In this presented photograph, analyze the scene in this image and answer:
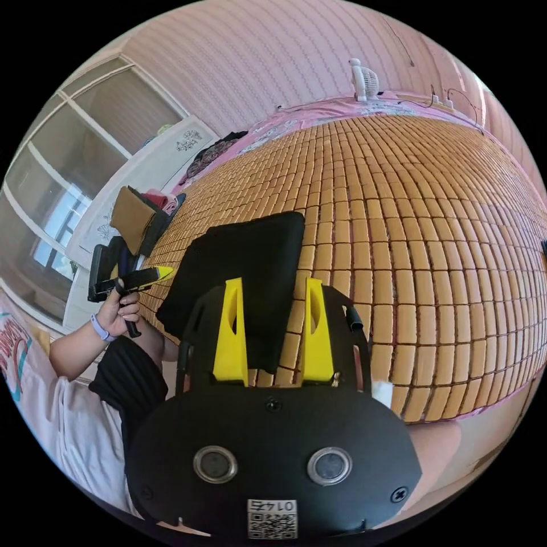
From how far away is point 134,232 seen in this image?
0.524 meters

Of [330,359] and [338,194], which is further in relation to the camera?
[338,194]

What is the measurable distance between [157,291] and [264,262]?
0.384m

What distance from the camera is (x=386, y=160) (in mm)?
204

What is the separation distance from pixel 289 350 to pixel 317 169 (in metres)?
0.337

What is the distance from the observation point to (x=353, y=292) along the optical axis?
0.159 meters

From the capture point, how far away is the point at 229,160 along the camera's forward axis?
2.160 feet

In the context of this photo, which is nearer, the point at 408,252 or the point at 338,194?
the point at 408,252

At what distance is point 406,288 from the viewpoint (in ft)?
0.430

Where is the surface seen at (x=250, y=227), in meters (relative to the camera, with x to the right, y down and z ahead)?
(-0.039, -0.082, 0.246)

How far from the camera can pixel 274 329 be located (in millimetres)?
166

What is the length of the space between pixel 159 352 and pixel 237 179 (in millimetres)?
600

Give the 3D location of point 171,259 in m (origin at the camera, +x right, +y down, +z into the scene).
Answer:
(-0.318, -0.059, 0.431)

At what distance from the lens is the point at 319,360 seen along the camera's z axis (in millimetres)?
63

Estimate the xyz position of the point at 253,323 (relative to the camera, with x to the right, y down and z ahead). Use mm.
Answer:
(-24, 51, 176)

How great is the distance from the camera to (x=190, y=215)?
522 millimetres

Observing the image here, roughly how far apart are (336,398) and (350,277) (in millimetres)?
144

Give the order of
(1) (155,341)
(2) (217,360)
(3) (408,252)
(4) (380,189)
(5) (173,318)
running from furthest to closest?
(1) (155,341) → (5) (173,318) → (4) (380,189) → (3) (408,252) → (2) (217,360)

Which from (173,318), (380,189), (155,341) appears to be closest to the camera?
(380,189)

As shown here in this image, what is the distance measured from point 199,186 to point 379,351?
0.940 m

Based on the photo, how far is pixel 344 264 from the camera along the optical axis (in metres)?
0.176

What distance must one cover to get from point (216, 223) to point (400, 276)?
15.62 inches

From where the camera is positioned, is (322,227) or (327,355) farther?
(322,227)
